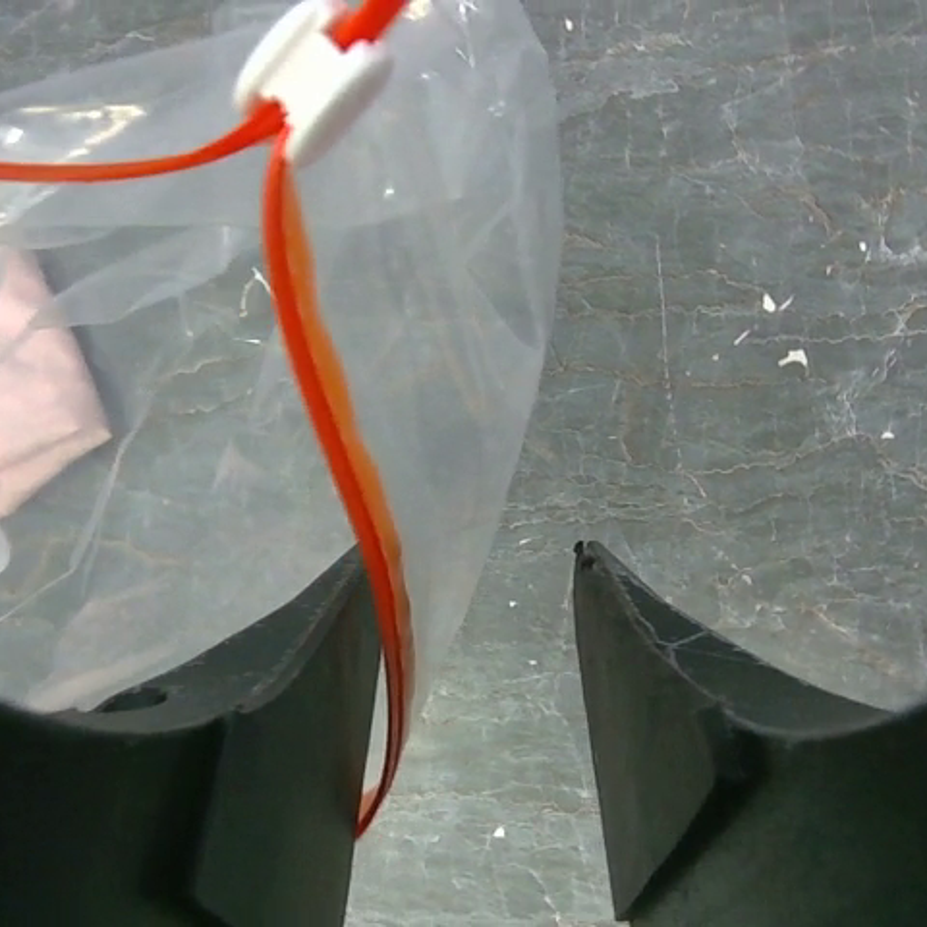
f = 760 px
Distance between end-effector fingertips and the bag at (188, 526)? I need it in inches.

Something like 10.3 in.

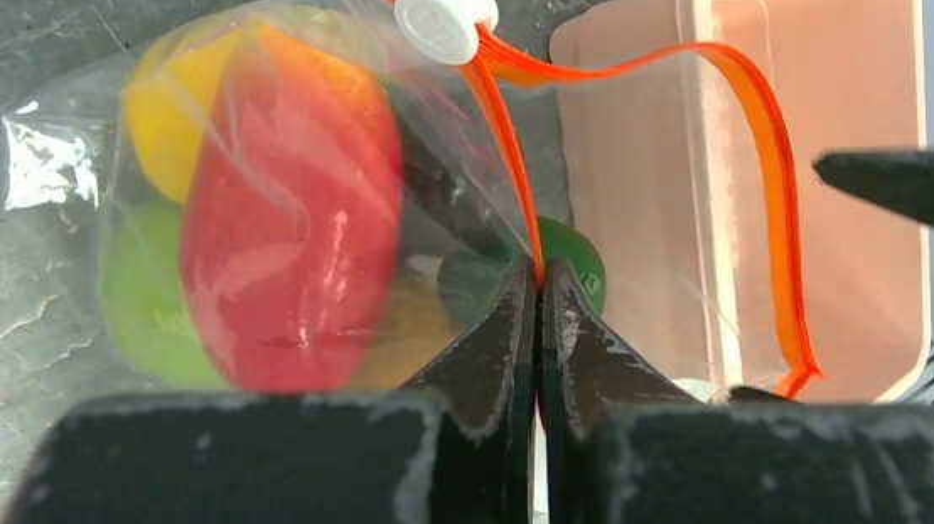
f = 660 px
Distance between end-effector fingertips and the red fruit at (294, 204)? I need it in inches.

Something like 3.7 in.

